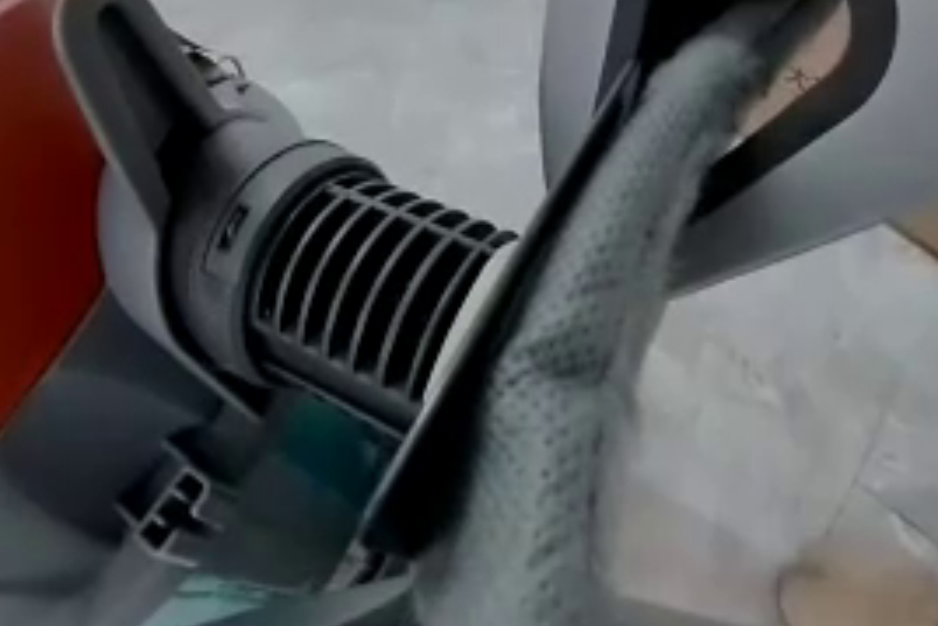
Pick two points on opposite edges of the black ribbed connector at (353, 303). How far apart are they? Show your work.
Actual span ≈ 4.1 cm
Edge pixels: (307, 387), (414, 195)
Apparent span = sqrt((414 - 307)^2 + (387 - 195)^2) = 220 px
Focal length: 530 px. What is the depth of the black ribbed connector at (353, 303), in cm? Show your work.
Distance from the camera = focal length * actual span / apparent span = 530 * 4.1 / 220 = 9.9 cm
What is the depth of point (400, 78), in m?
0.787
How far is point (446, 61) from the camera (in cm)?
80.3
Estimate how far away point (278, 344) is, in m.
0.098
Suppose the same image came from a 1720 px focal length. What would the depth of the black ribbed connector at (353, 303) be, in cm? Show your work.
Distance from the camera = focal length * actual span / apparent span = 1720 * 4.1 / 220 = 32.1 cm
